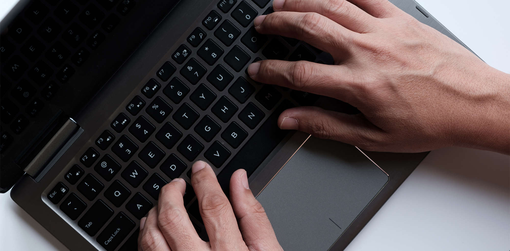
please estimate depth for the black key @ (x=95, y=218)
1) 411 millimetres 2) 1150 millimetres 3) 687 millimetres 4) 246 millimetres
4)
